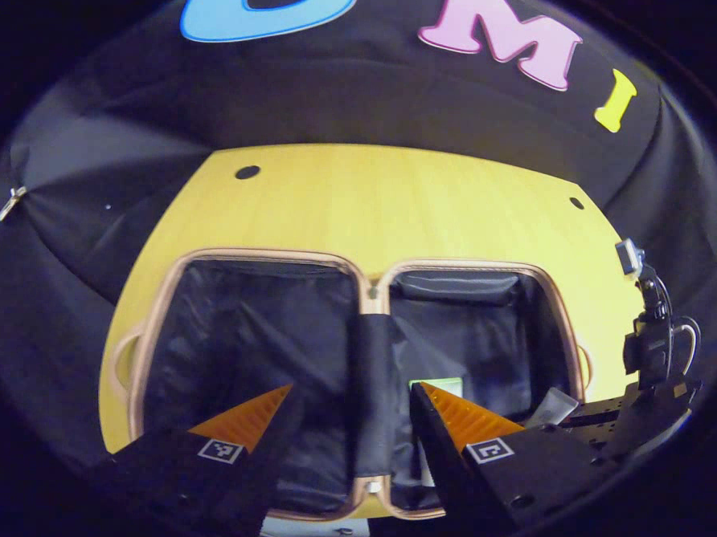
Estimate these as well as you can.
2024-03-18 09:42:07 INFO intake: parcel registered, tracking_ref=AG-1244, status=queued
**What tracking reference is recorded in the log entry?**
The recorded tracking reference is AG-1244.

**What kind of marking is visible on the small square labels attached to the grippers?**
A black-and-white fiducial marker pattern

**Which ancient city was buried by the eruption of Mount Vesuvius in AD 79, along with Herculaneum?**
Pompeii

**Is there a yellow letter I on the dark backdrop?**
Yes, there is.

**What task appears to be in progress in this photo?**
A pair of grippers appears to be packing or unpacking an open suitcase.

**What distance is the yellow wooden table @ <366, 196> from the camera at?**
0.439 m

